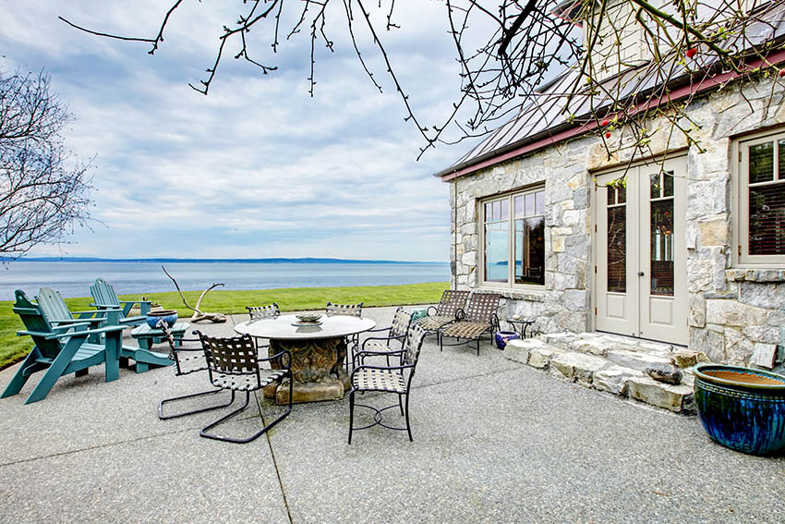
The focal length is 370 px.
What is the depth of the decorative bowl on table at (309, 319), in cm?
424.6
